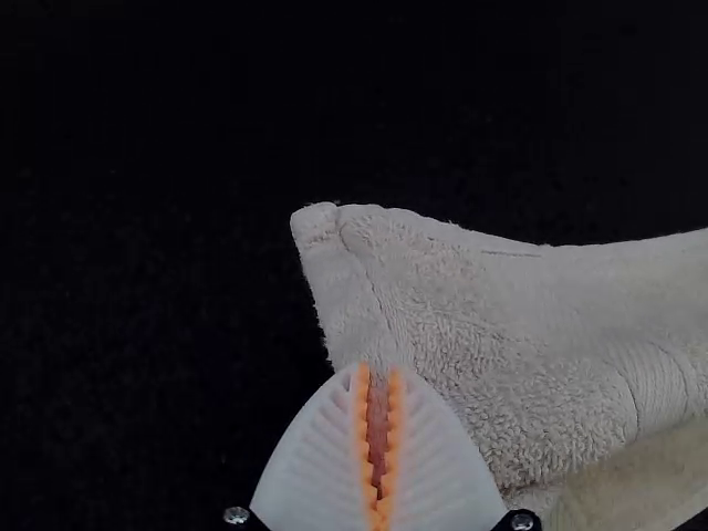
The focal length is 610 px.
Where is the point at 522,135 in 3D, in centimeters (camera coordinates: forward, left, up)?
(27.0, -6.3, 6.5)

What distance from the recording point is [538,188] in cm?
25.5

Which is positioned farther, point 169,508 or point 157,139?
point 157,139

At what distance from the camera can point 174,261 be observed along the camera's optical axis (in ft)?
0.69

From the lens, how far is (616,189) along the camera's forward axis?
0.868 feet

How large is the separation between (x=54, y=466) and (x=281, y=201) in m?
0.13

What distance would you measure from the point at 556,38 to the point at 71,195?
0.27 m

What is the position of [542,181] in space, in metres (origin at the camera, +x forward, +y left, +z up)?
(0.258, -0.069, 0.041)

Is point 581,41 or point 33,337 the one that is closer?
point 33,337

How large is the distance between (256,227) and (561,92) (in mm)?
173

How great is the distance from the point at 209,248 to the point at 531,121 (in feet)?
0.52

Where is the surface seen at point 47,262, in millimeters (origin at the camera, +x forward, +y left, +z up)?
(201, 131, 5)

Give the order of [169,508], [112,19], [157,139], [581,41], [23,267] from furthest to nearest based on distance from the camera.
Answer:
[581,41] → [112,19] → [157,139] → [23,267] → [169,508]

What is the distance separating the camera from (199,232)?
0.715ft

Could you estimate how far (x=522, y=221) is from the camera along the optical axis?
24.5 cm

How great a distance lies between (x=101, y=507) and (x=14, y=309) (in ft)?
0.27

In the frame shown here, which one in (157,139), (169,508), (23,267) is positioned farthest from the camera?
(157,139)

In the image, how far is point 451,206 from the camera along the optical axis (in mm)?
242

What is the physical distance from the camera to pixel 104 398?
181 mm

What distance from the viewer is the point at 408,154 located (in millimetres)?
252

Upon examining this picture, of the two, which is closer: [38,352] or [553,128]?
[38,352]

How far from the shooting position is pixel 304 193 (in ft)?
0.77

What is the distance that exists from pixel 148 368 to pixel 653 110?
285 millimetres
